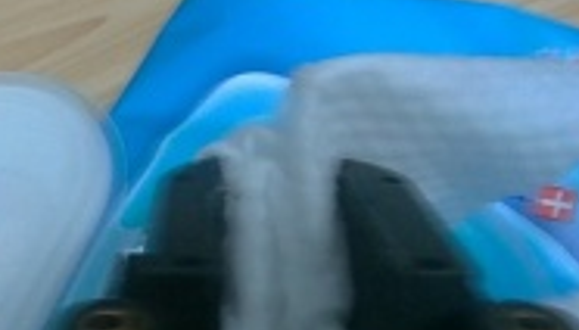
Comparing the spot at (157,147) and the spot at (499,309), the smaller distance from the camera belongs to the spot at (499,309).
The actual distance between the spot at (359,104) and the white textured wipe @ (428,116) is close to 0.5 inches.
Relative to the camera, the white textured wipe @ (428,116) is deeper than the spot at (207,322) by 1.6 inches.
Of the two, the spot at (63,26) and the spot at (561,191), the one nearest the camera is the spot at (561,191).
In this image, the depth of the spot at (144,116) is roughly 5.3 inches.
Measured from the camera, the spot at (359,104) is 4.6 inches away.
